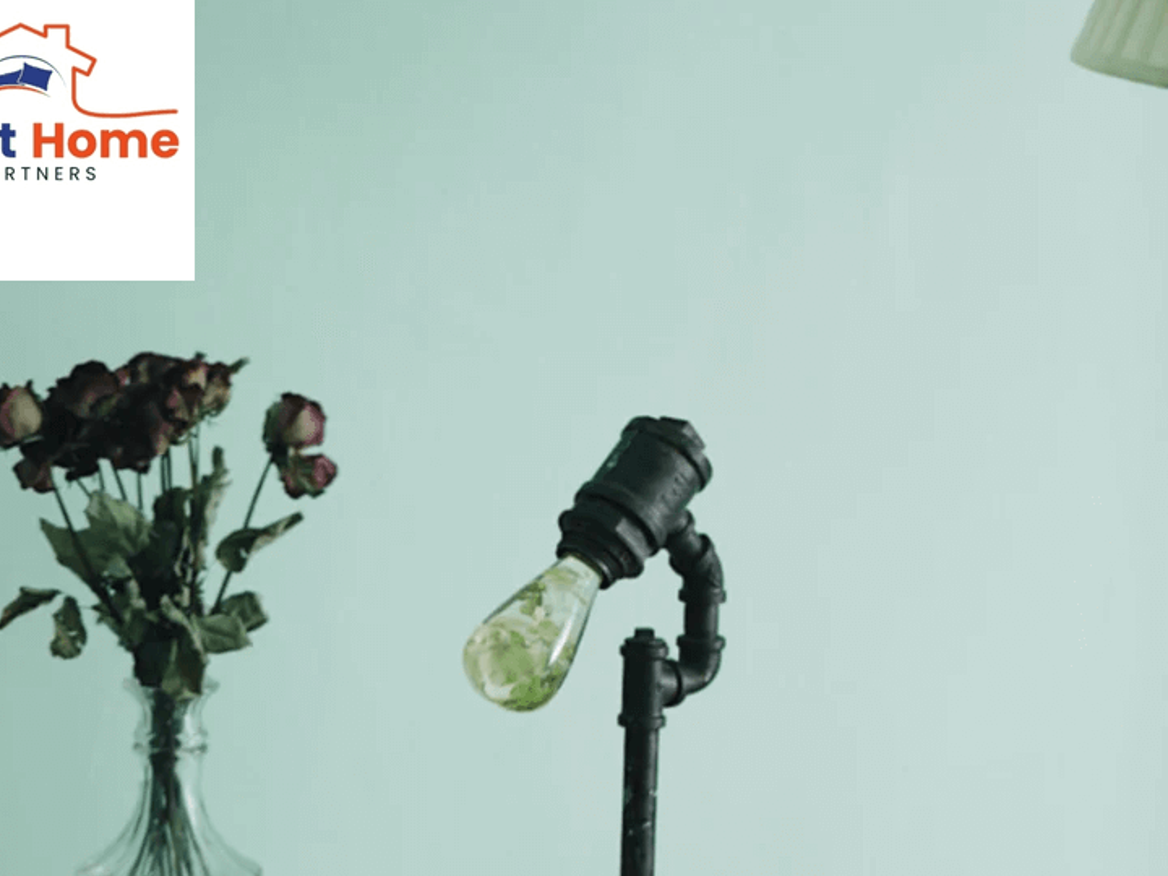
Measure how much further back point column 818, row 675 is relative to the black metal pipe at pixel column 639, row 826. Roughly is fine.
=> 58 cm
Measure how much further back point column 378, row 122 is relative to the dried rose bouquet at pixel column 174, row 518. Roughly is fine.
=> 30 cm
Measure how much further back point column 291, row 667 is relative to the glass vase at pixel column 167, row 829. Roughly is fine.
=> 31 cm
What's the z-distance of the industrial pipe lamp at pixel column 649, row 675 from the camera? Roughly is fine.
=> 180 cm
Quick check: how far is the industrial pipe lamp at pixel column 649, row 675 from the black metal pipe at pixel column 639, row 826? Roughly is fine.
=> 10 cm
